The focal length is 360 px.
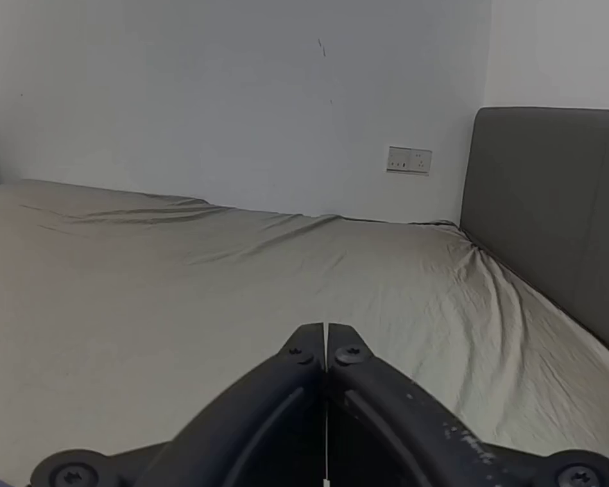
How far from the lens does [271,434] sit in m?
0.071

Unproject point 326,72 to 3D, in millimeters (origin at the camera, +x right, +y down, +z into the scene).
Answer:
(76, -631, 1243)

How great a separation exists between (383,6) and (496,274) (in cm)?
104.6

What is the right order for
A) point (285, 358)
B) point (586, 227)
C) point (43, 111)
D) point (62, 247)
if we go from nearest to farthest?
1. point (285, 358)
2. point (586, 227)
3. point (62, 247)
4. point (43, 111)

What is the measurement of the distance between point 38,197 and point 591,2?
1.947 m

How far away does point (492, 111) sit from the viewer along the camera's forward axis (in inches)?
44.78

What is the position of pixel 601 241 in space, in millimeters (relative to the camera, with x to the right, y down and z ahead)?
(634, 29, 615)

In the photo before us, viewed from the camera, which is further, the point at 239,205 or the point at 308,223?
the point at 239,205

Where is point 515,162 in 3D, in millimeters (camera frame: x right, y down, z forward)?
(652, -230, 978)

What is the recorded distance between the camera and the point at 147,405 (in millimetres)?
469

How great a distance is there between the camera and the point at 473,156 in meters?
1.279

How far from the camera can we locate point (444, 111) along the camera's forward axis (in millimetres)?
1285

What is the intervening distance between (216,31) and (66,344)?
1.169 meters

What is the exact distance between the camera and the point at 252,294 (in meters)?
0.815

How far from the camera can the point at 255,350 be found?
2.062 feet

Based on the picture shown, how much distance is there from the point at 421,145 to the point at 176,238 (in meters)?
0.962

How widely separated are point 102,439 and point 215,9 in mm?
1366

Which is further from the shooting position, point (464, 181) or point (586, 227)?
point (464, 181)

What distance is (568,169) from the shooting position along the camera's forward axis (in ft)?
2.384

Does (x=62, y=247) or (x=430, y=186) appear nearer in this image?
(x=62, y=247)

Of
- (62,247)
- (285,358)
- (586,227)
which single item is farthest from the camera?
(62,247)

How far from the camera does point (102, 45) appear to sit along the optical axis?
1.195m

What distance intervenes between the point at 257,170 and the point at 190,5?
709 millimetres
